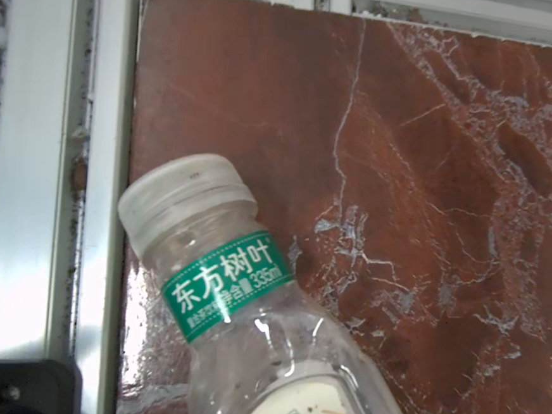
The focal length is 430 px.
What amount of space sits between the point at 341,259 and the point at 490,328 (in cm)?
7.5

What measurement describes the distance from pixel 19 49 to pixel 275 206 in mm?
108

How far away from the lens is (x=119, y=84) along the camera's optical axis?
0.644 feet

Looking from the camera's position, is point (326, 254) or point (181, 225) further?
point (326, 254)

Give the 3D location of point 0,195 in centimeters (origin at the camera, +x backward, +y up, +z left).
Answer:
(-19.1, 0.2, 9.5)

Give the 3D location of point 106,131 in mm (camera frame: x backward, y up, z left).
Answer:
(-194, 26, 61)

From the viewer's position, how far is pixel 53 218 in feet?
0.619

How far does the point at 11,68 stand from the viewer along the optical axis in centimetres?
19.9

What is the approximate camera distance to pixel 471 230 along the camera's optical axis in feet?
0.596

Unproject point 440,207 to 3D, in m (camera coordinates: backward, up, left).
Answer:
(-0.184, 0.000, -0.075)

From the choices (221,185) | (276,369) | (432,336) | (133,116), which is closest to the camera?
(276,369)

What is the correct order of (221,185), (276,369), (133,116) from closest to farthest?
(276,369)
(221,185)
(133,116)

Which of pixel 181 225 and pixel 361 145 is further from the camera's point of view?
pixel 361 145

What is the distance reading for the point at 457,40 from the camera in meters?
0.199

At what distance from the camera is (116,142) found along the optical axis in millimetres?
193

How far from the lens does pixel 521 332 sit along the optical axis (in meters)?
0.173

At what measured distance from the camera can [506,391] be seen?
16.8cm

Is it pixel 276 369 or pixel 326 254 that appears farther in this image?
pixel 326 254

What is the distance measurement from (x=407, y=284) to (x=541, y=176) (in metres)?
0.085

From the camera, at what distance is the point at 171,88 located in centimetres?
19.7

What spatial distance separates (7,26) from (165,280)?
123mm

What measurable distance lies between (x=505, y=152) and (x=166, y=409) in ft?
0.588

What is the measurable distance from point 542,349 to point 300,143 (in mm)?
143
